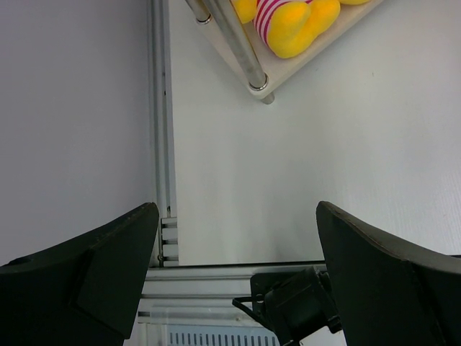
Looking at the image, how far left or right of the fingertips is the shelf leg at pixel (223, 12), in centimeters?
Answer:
Left: 1.3 centimeters.
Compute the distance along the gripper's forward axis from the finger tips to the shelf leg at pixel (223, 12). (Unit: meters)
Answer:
Approx. 0.204 meters.
